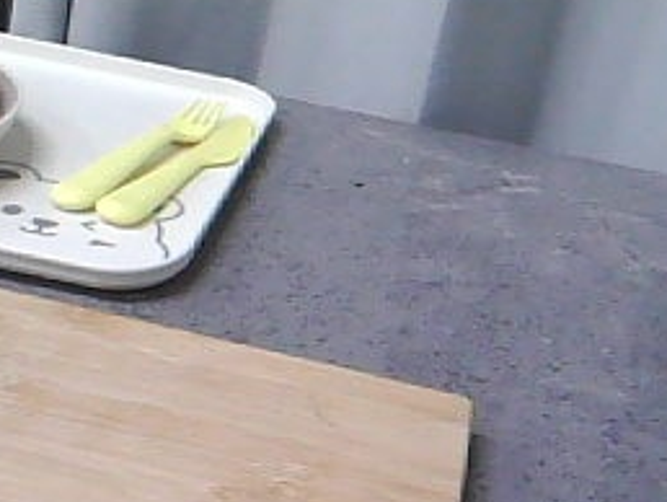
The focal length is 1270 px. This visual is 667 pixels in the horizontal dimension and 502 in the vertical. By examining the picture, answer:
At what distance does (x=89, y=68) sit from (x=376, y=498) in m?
0.42

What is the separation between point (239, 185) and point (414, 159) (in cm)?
12.1

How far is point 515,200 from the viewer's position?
68.2 centimetres

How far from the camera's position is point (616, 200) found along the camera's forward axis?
705mm

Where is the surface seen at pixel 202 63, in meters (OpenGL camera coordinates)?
(-0.085, 0.121, -0.827)

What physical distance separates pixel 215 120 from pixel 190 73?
0.06 metres

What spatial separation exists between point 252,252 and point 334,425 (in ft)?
0.55

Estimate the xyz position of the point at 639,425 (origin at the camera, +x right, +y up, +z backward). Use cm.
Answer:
(11.6, -6.6, -48.6)

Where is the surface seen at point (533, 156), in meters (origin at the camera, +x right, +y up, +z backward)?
(0.116, 0.055, -0.745)

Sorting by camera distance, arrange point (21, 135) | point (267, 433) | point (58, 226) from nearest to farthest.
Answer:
point (267, 433) < point (58, 226) < point (21, 135)

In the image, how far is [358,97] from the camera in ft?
2.63

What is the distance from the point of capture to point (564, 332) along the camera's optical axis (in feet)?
1.80

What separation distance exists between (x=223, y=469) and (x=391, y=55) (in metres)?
0.44

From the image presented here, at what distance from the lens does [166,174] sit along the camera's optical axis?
2.004 ft

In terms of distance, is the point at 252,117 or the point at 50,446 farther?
the point at 252,117

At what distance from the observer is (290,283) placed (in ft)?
1.80

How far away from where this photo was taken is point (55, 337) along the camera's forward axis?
0.44m

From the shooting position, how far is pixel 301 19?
0.81 metres

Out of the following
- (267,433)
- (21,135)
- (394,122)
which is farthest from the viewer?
(394,122)

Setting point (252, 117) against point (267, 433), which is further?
point (252, 117)

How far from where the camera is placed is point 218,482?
1.250 ft

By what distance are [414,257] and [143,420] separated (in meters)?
0.22

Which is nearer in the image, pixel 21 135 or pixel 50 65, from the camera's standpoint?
pixel 21 135
